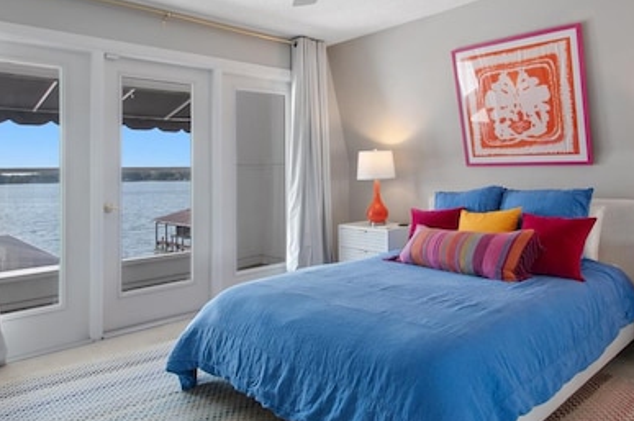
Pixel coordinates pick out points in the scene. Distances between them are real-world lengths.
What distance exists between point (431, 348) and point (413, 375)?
13 centimetres

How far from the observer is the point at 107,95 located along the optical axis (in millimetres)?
3699

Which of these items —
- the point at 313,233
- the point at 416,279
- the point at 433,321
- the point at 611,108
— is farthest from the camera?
the point at 313,233

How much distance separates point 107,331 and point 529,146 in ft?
11.1

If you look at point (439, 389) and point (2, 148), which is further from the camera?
point (2, 148)

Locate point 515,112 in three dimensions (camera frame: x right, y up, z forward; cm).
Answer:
(149, 74, 353)

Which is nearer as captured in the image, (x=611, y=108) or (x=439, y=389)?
(x=439, y=389)

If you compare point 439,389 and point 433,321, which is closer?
point 439,389

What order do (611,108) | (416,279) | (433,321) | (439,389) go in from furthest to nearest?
(611,108), (416,279), (433,321), (439,389)

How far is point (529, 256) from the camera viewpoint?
253 cm

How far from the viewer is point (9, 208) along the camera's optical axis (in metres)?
3.38

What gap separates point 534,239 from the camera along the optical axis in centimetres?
255

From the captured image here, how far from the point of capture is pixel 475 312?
1.96m

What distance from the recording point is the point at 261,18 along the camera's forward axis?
4105 millimetres

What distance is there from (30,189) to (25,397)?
136 centimetres

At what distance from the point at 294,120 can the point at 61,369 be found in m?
2.67

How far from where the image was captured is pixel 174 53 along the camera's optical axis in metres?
3.93

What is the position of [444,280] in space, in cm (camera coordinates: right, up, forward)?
(67, -37, 251)

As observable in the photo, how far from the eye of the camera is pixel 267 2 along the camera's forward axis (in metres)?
3.70

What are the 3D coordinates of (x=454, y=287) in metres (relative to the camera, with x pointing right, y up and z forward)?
(0.68, -0.38, 2.37)

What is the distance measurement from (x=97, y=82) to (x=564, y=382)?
3.45 metres

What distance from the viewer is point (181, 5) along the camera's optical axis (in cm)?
385

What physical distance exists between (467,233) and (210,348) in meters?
1.52
